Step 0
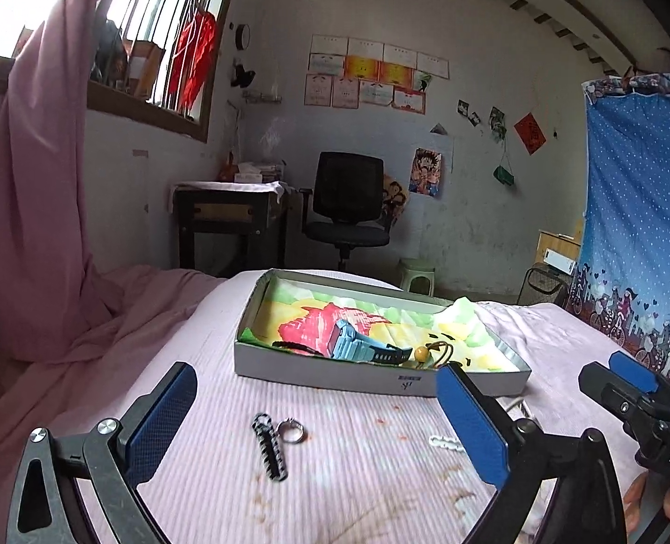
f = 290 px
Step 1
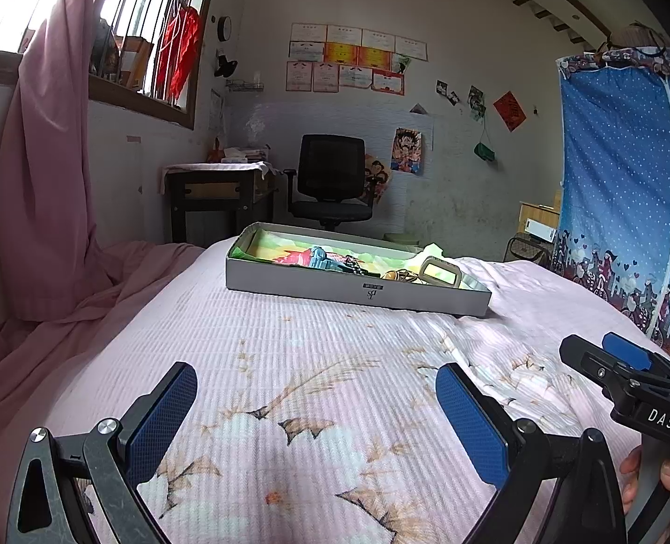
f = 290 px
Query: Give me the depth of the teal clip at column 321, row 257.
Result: 33.9 cm.
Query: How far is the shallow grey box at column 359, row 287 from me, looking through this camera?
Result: 32.3 cm.
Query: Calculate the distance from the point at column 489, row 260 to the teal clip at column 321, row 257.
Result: 272.5 cm.
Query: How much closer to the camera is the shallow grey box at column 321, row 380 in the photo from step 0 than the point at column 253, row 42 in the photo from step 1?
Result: 147.6 cm.
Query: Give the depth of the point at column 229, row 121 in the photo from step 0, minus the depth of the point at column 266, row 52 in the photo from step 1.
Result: -24.1 cm.
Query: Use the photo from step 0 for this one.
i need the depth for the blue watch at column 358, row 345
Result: 27.5 cm.
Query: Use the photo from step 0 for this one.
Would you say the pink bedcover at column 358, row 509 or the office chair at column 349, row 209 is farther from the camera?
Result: The office chair.
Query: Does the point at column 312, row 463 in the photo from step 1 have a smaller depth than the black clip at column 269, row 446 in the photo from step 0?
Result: Yes.
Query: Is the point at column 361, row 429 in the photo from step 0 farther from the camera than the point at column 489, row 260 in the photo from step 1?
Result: No.
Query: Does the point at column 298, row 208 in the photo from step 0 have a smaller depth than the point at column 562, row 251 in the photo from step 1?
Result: No.
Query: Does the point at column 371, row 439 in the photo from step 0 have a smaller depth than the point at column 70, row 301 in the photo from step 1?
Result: Yes.
